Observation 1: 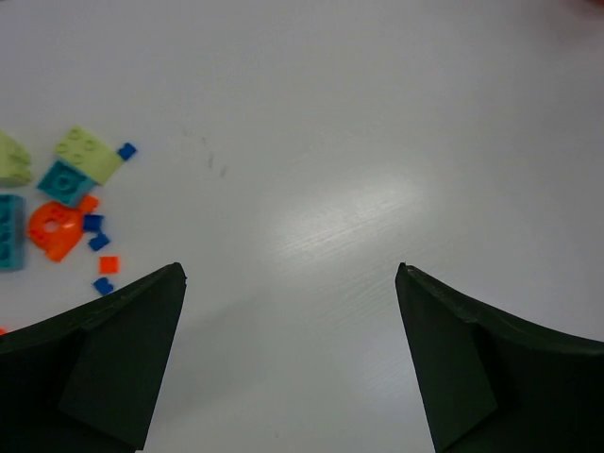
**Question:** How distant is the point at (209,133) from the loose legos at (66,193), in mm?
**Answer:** 141

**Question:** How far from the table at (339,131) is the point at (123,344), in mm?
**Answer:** 339

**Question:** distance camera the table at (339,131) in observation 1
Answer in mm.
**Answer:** 399

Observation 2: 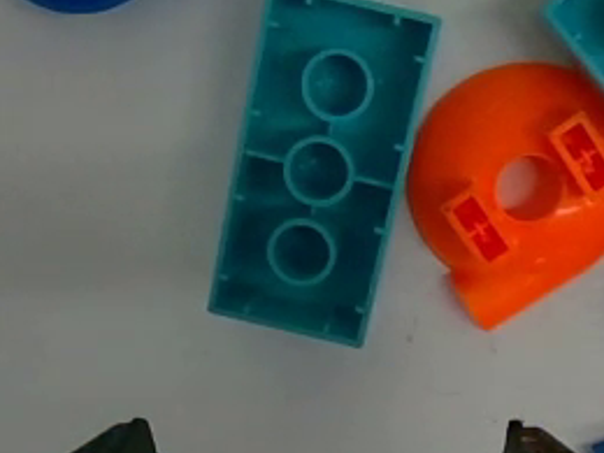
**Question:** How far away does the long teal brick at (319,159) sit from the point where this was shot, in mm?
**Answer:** 178

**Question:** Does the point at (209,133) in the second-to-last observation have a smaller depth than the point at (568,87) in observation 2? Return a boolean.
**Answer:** false

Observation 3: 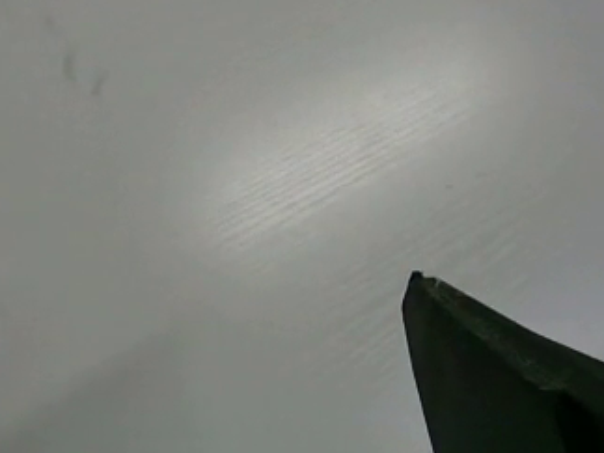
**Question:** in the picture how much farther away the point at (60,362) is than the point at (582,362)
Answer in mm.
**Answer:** 226

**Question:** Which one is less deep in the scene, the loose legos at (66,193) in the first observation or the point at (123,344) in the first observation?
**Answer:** point at (123,344) in the first observation

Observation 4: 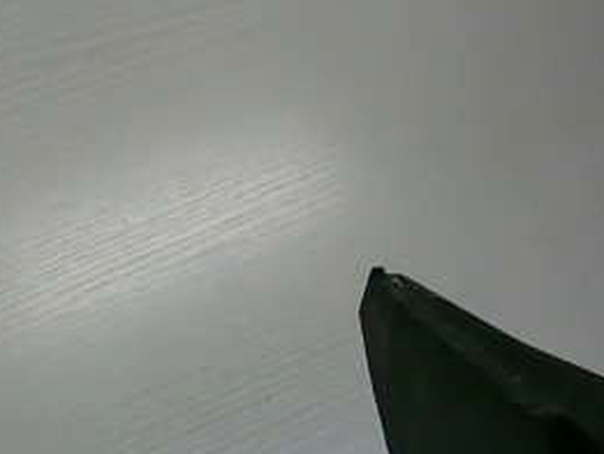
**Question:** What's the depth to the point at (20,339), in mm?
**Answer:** 384

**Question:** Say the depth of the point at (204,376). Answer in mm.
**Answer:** 422

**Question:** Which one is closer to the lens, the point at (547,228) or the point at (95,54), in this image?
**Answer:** point at (95,54)

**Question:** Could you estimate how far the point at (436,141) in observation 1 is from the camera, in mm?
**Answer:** 420

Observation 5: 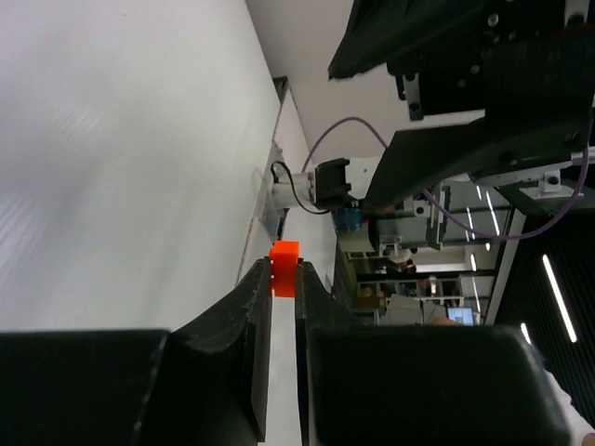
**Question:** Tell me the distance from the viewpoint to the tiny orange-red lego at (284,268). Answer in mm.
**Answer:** 140

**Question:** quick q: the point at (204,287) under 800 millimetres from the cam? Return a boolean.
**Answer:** true

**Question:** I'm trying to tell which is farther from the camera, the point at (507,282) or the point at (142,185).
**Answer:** point at (507,282)

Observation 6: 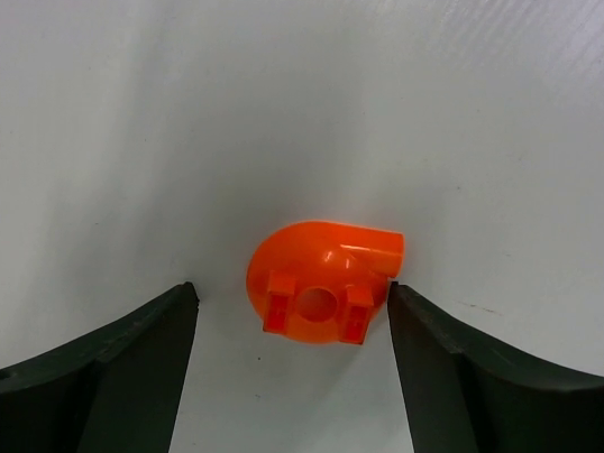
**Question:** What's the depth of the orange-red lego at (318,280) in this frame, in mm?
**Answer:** 135

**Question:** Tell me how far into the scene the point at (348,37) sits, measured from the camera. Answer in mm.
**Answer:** 117

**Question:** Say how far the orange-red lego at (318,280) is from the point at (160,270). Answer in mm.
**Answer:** 54

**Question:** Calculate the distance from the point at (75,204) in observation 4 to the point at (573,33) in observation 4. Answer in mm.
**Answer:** 308

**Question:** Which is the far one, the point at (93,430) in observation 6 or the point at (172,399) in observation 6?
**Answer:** point at (172,399) in observation 6

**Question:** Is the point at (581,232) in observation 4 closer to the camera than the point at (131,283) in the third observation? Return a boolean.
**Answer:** false

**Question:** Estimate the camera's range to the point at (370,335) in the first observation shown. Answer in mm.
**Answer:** 378

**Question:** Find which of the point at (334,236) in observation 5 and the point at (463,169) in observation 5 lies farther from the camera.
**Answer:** point at (334,236) in observation 5

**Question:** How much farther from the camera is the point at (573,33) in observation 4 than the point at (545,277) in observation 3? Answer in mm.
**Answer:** 160

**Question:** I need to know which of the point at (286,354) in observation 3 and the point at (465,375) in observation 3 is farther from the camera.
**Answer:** point at (286,354) in observation 3

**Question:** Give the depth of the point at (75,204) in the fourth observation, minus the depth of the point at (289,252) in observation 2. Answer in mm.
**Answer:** 219

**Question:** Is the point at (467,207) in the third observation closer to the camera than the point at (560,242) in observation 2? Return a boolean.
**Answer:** false

